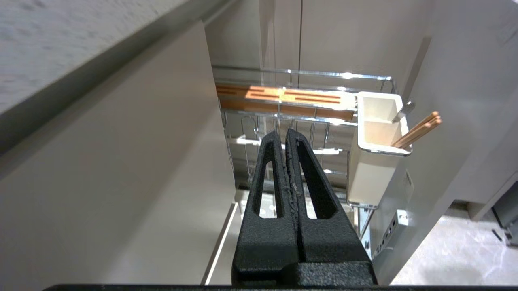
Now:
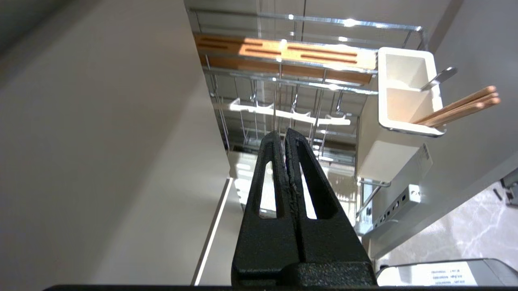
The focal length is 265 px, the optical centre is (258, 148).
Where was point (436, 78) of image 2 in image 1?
[401, 111]
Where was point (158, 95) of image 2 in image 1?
[188, 110]
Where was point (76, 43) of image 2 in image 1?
[150, 66]
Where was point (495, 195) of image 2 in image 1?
[495, 236]
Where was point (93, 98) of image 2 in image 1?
[153, 99]
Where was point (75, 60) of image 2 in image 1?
[148, 75]
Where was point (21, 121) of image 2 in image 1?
[120, 102]
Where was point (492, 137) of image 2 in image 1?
[450, 155]
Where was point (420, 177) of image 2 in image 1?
[406, 202]
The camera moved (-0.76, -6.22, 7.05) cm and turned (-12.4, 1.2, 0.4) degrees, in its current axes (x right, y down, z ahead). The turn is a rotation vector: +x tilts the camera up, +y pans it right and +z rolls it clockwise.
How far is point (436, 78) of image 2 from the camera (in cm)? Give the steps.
Same point in image 1: (401, 111)
Lens distortion: small
Without the rotation = (401, 111) rotated by (12.4, -1.2, -0.4) degrees = (401, 49)
Disparity in x = 401 - 436 = -35 px
Pixels from centre = 401 - 258 = 143 px
Depth = (focal length * move right - pixels from centre * move ahead) / disparity = (265 * (-0.76) - 143 * 7.05) / (-35) = (-201.4 - 1008.15) / (-35) = -1209.55 / (-35) = 34.6 cm
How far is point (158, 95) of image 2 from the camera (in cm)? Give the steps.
Same point in image 1: (188, 110)
Lens distortion: small
Without the rotation = (188, 110) rotated by (12.4, -1.2, -0.4) degrees = (177, 49)
Disparity in y = 49 - 95 = -46 px
Pixels from centre = 49 - 148 = -99 px
Depth = (focal length * move down - pixels from centre * move ahead) / disparity = (265 * (-6.22) - (-99) * 7.05) / (-46) = (-1648.3 - (-697.95)) / (-46) = -950.35 / (-46) = 20.7 cm
